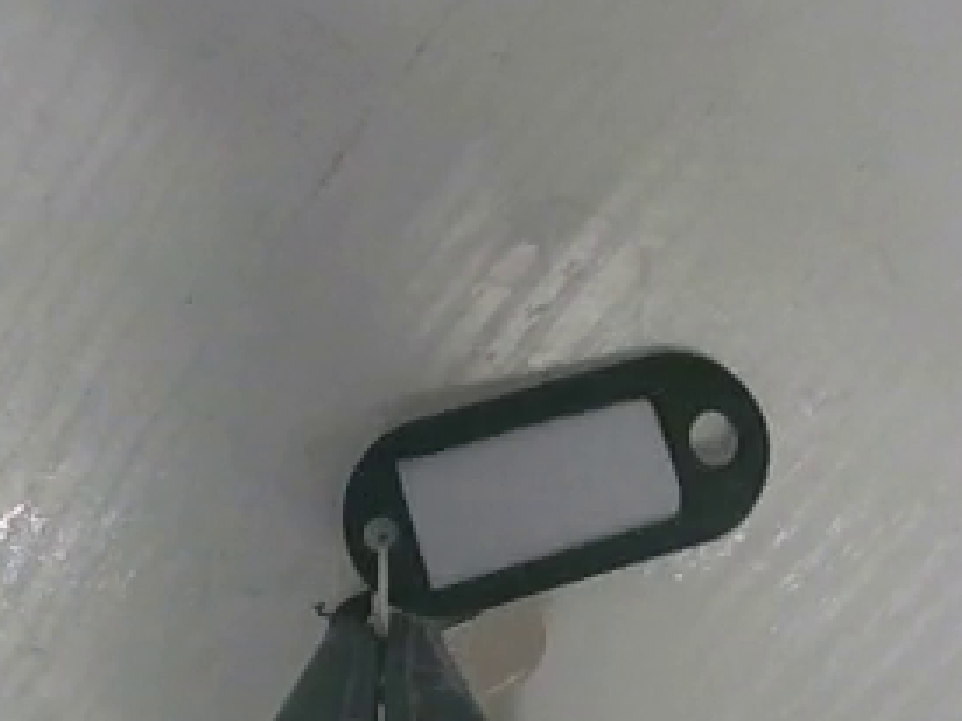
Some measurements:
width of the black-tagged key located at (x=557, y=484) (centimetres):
2.3
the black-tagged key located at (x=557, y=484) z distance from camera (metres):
0.153
